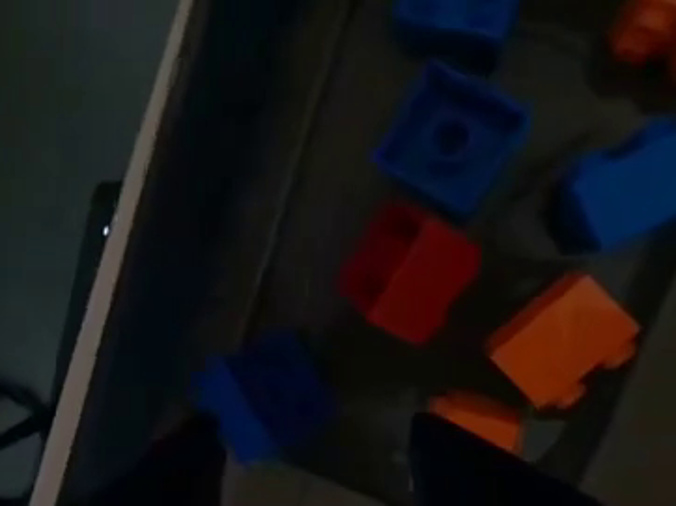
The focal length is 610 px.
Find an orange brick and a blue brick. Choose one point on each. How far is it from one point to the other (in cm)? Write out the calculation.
Orange brick: at (570, 335), depth ≈ 15.1 cm
Blue brick: at (458, 131), depth ≈ 16.3 cm
Offset in the image plane ≈ 6.0 cm
Depth offset = 16.3 − 15.1 = 1.2 cm
Total distance = √(offset in the image plane² + depth offset²) = √(6.0² + 1.2²) = 6.1 cm
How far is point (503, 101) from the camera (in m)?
0.156
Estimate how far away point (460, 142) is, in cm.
16.4
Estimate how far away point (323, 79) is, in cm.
19.3
